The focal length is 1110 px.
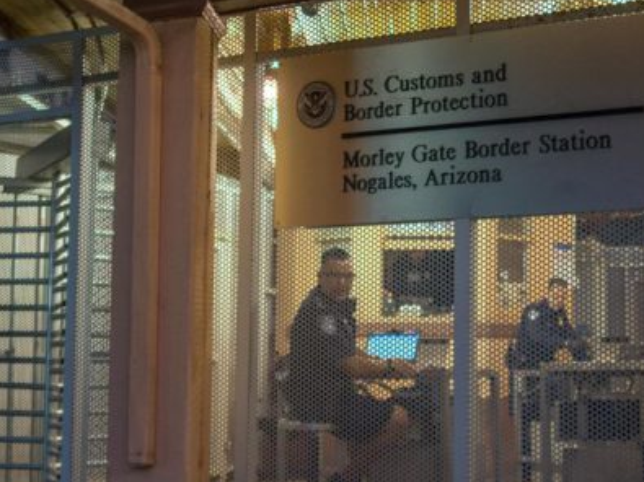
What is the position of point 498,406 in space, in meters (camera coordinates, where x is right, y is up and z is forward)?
(0.88, -0.83, 5.51)

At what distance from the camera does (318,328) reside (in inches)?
236

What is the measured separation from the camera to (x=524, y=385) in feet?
17.9

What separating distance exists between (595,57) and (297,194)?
1764mm

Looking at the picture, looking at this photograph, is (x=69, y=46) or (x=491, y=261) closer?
(x=491, y=261)

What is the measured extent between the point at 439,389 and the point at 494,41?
1.81 metres

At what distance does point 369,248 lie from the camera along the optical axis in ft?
19.3

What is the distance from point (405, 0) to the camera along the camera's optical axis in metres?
5.97

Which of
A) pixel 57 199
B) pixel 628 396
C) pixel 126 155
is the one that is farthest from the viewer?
pixel 57 199

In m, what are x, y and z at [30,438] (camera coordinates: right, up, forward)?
(-1.96, -1.33, 7.58)

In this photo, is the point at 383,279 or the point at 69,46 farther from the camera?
the point at 69,46

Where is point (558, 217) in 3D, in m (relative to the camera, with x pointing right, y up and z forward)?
(1.16, 0.12, 5.41)

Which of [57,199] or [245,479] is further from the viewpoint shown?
[57,199]

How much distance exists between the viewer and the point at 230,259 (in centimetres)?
648

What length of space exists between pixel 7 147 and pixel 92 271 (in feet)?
6.38

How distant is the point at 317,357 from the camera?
6006 mm

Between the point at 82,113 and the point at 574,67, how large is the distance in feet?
10.3

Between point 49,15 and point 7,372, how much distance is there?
2.57 metres

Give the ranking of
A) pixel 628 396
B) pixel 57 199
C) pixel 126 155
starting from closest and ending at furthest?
1. pixel 628 396
2. pixel 126 155
3. pixel 57 199

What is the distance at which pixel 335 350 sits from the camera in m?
5.96

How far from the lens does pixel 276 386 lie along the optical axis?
20.0 ft

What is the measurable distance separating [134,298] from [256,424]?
96 cm

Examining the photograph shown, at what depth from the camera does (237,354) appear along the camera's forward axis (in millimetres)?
6161
